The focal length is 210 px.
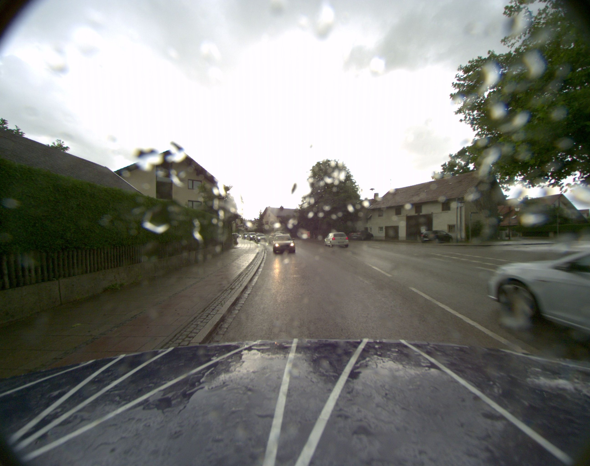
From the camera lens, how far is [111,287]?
5.17 m

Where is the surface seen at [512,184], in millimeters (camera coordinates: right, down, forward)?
(14016, -3298, 13438)

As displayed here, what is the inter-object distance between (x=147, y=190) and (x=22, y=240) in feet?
85.0

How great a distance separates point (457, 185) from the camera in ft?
87.6

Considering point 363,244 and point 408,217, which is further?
point 408,217

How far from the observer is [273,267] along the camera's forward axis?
10232 mm

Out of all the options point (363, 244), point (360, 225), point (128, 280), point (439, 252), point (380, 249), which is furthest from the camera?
point (360, 225)

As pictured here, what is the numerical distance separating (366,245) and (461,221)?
12.6 m

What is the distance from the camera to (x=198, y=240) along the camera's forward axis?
35.9 feet

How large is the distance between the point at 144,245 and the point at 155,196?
23.3 m

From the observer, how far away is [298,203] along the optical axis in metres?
39.9

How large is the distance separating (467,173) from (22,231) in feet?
142

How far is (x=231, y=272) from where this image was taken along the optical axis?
828 cm

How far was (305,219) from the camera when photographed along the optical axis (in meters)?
40.5

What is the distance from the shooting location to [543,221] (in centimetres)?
3454

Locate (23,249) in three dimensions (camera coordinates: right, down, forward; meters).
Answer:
(-4.59, 0.24, 3.49)

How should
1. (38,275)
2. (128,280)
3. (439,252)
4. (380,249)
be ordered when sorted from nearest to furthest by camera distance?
(38,275), (128,280), (439,252), (380,249)

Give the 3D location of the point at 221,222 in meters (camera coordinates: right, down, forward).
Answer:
(-5.60, -0.97, 15.60)

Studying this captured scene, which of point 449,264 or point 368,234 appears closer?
point 449,264

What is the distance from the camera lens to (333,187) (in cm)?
3527

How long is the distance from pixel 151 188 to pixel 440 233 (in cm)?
3410

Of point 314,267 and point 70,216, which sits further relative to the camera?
point 314,267

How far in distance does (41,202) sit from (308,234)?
42.1 metres
